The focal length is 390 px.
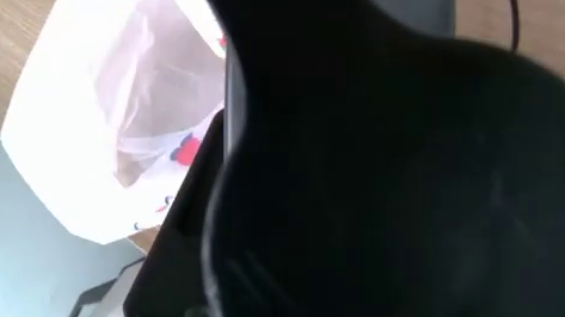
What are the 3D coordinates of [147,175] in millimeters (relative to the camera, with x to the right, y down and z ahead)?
(-110, 14, 316)

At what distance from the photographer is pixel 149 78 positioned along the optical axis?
32.1 centimetres

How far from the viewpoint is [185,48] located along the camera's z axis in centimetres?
33.7

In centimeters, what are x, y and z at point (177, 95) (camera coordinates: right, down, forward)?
(-9.4, -5.6, 34.2)

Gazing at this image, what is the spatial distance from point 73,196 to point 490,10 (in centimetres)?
36.4

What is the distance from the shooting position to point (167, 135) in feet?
1.111

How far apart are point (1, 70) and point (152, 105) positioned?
0.215m

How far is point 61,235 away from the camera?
43.71 inches

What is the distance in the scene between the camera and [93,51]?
0.266 metres

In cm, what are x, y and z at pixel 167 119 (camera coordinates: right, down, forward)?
(-10.1, -3.5, 33.8)

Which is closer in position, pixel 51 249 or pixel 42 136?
pixel 42 136

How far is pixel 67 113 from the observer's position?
0.874 feet

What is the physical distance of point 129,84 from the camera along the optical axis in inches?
11.81

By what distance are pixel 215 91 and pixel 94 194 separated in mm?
137

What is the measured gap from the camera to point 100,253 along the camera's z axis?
1.093m

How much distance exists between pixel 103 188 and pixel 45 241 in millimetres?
1029

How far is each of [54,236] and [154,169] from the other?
0.989 metres

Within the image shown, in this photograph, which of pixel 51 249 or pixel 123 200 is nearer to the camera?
pixel 123 200

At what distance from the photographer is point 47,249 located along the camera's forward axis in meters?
1.115

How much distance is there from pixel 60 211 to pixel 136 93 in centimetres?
10.7
